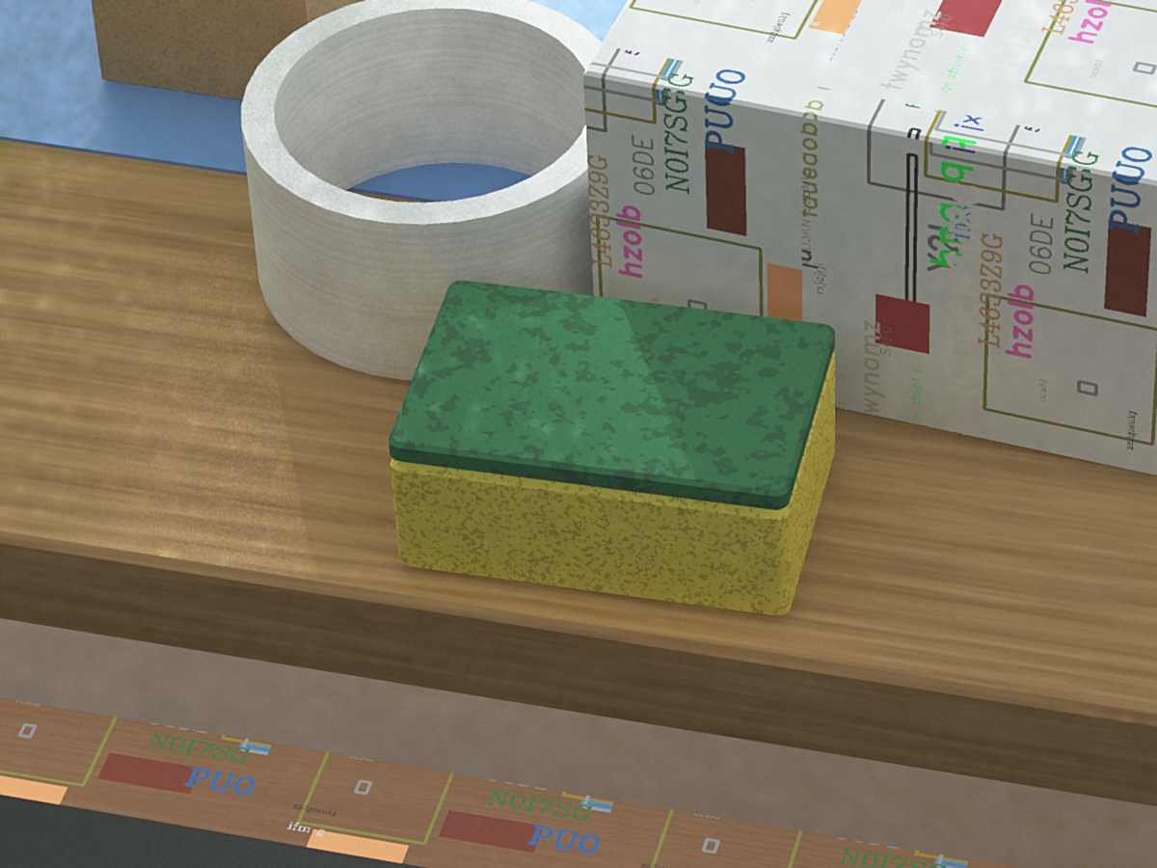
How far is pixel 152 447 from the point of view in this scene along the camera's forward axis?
3.416 ft

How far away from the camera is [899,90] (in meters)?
0.991

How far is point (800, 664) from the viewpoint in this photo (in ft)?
3.216

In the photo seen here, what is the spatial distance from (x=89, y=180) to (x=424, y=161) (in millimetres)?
85

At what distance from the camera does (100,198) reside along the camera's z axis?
3.649ft

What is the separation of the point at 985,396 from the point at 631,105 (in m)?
0.107

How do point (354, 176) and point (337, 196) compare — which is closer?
point (337, 196)

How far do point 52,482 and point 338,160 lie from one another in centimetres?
12.2

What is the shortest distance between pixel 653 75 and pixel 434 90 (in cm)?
11.5

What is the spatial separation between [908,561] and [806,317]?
0.064 metres

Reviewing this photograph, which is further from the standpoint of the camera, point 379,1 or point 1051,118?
point 379,1

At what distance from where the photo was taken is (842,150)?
3.242 feet

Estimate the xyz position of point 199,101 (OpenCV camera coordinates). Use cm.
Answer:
(-9.7, -8.5, 113.9)

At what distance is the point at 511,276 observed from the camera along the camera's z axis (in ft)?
3.401

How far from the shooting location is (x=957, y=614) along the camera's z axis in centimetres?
98.9

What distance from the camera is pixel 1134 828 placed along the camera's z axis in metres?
2.149

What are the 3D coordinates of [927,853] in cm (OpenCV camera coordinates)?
(17.3, 20.8, 219.8)

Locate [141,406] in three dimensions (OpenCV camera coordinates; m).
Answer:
(-0.104, -0.007, 1.052)

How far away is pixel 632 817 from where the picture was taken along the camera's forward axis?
7.297 feet

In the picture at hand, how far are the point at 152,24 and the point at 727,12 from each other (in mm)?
182
